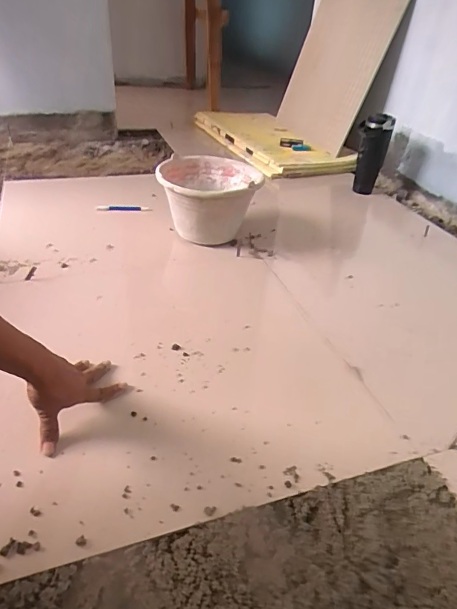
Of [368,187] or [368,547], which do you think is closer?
[368,547]

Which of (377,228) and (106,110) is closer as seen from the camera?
(377,228)

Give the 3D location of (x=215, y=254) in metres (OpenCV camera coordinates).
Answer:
(-0.032, -0.120, 1.046)

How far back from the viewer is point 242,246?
1.048m

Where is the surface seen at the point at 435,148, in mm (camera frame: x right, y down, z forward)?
(668, -503, 1404)

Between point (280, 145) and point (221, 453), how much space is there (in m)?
1.323

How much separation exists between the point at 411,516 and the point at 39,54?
62.19 inches

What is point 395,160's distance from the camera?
1.526 meters

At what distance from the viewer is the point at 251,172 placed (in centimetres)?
105.4

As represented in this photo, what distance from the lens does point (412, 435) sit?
0.623 metres

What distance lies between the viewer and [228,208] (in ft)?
3.121

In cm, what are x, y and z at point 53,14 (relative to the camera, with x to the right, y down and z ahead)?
(-51.2, -84.4, 126.8)

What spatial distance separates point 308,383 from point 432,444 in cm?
19.9

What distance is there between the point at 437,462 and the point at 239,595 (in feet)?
1.085

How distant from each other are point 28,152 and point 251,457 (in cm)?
144.1

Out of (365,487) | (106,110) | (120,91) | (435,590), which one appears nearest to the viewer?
(435,590)

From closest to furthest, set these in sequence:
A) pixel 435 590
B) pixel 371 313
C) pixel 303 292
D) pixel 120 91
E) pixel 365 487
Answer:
pixel 435 590
pixel 365 487
pixel 371 313
pixel 303 292
pixel 120 91

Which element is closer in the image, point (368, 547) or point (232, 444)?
point (368, 547)

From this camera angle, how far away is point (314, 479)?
0.554 metres

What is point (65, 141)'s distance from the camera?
159.3 centimetres

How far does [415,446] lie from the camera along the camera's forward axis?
0.608m

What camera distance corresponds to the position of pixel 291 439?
60.7 centimetres

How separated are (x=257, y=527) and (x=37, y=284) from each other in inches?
25.52
